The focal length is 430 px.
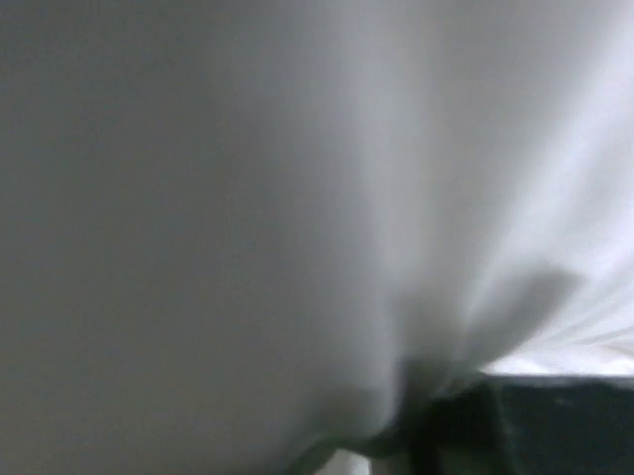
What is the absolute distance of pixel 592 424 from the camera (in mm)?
31

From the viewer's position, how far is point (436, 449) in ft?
0.124

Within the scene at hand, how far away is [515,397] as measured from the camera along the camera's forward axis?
3.2cm

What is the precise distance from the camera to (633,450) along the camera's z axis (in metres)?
0.030

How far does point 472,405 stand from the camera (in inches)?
1.29

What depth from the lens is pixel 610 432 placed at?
3.0cm

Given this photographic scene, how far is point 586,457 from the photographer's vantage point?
29 mm

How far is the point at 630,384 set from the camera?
33mm

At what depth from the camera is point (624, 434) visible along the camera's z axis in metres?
0.030
